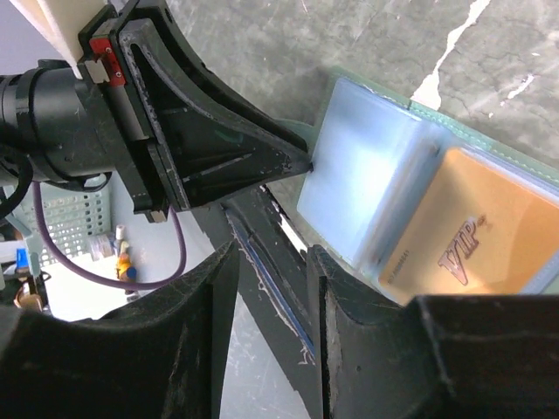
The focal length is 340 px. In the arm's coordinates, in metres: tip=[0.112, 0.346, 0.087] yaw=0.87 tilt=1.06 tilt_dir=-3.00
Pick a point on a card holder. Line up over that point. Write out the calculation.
Card holder: at (390, 156)
Where the gripper would land: (378, 219)
Error right in the image ≈ 0.004 m
Error up in the image ≈ 0.034 m
Image right, in the arm's axes = (cos(yaw), sin(yaw)) = (cos(0.87), sin(0.87)) = (0.645, 0.764)
Image up, in the arm's axes = (-sin(yaw), cos(yaw)) = (-0.764, 0.645)
Move = error right × image right + error up × image up = 0.004 × (0.645, 0.764) + 0.034 × (-0.764, 0.645) = (-0.023, 0.025) m
New position = tip + move = (0.112, 0.346) + (-0.023, 0.025) = (0.089, 0.371) m
Length of the move = √((-0.023)² + 0.025²) = 0.034 m
Lined up before moving (within 0.02 m)? 0.034 ≥ 0.02, so no
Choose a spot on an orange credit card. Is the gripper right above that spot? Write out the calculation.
Orange credit card: at (480, 235)
Where the gripper would land: (378, 219)
Error right in the image ≈ 0.054 m
Error up in the image ≈ 0.006 m (as if seen from straight overhead; perspective puts the point's pixel below the landing spot)
Image right, in the arm's axes = (cos(yaw), sin(yaw)) = (cos(0.87), sin(0.87)) = (0.645, 0.764)
Image up, in the arm's axes = (-sin(yaw), cos(yaw)) = (-0.764, 0.645)
Move = error right × image right + error up × image up = 0.054 × (0.645, 0.764) + 0.006 × (-0.764, 0.645) = (0.030, 0.045) m
New position = tip + move = (0.112, 0.346) + (0.030, 0.045) = (0.142, 0.391) m
Length of the move = √(0.030² + 0.045²) = 0.054 m
Lined up (within 0.02 m)? 0.054 ≥ 0.02, so no
